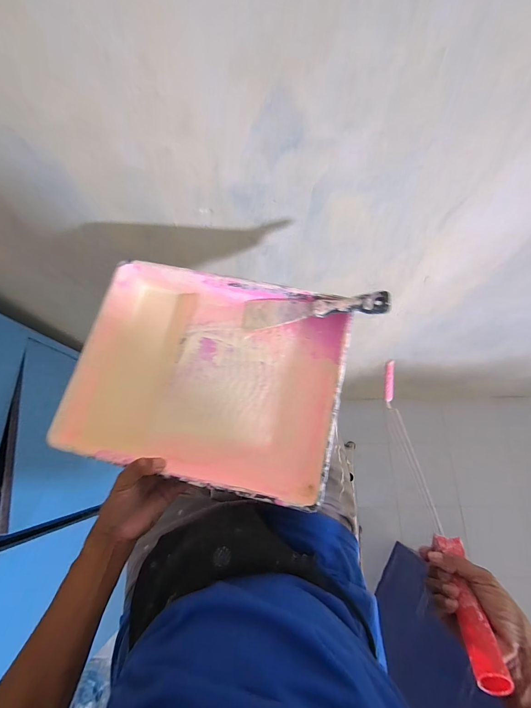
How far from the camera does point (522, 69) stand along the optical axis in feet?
1.100

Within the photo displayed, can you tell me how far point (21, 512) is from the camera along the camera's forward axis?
2.506 feet

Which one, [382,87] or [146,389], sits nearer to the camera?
[382,87]

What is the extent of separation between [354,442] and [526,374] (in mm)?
1066

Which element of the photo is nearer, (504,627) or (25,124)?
(504,627)

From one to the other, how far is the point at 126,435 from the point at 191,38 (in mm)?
475

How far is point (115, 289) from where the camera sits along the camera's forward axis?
45.4 centimetres

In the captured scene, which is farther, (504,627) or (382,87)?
(382,87)

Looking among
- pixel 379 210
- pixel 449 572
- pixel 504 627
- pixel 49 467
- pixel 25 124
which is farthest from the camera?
pixel 49 467

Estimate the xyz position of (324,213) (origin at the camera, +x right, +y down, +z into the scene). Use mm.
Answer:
(103, -245, 534)

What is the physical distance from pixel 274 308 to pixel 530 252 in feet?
2.013

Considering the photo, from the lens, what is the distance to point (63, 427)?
0.389m

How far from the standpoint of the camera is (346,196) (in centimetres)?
50.4

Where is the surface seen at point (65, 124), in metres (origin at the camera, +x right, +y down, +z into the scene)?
(-0.261, -0.299, 0.400)

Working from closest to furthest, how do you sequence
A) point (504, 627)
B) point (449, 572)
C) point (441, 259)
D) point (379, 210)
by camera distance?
point (504, 627), point (449, 572), point (379, 210), point (441, 259)

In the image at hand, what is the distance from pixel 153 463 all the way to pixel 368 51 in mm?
501

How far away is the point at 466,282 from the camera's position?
2.588 ft

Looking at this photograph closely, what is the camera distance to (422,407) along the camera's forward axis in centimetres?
207.9

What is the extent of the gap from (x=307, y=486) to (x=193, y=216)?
47.5 centimetres

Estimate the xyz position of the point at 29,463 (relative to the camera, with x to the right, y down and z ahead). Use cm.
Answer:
(-62.3, 28.8, 80.6)

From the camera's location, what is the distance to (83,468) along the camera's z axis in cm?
90.2

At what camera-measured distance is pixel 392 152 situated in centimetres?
43.1

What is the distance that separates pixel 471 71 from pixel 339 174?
0.573ft
